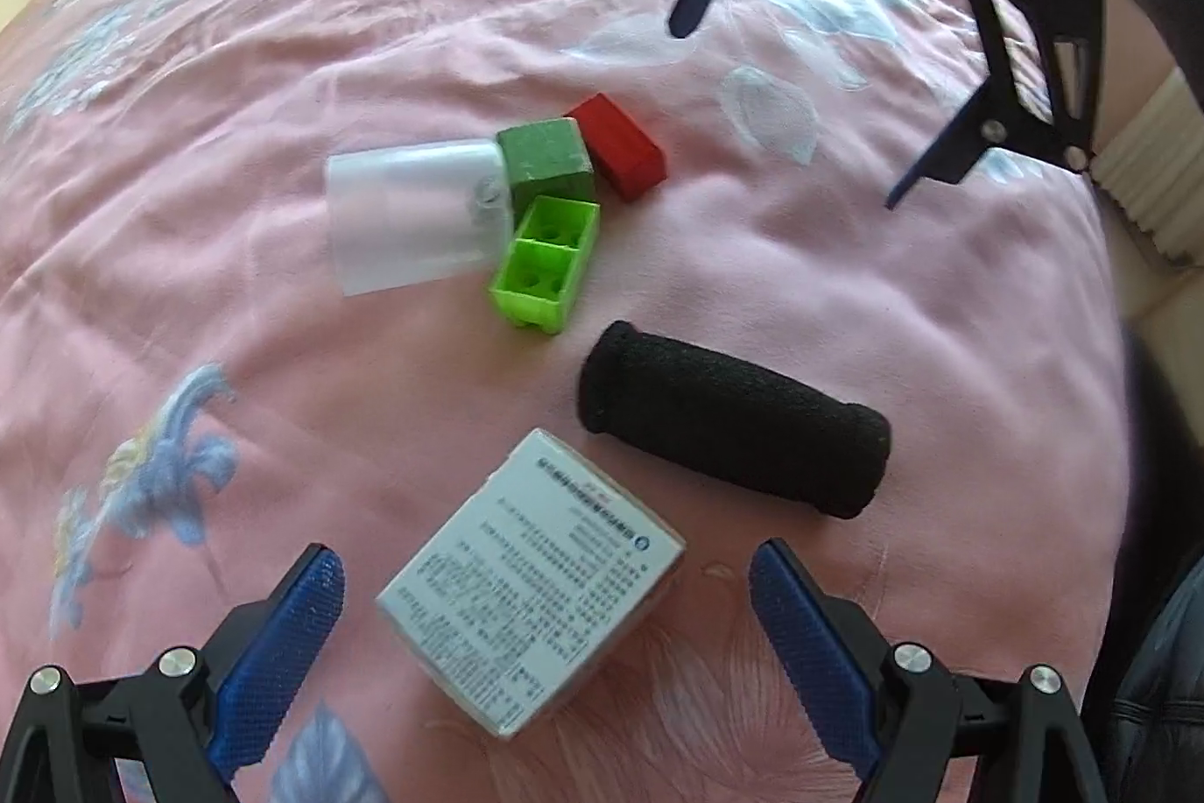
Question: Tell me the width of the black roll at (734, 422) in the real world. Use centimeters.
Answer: 3.3 cm

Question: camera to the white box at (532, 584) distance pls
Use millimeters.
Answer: 106 mm

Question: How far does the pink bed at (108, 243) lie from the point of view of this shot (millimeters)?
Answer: 197 mm

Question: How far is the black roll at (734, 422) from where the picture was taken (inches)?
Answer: 5.2 in

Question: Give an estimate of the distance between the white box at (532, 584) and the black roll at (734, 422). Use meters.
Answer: 0.065 m

